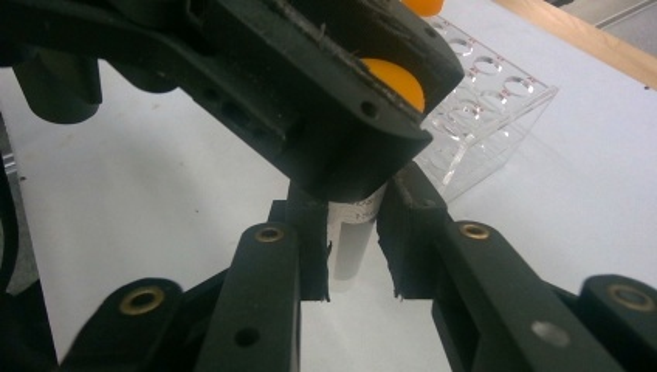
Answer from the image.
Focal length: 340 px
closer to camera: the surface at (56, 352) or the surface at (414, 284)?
surface at (414, 284)
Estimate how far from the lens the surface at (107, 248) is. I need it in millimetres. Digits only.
210
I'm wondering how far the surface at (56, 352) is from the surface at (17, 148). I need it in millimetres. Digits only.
166
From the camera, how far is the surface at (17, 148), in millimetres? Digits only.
252
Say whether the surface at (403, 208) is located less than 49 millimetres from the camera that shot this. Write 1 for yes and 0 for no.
0
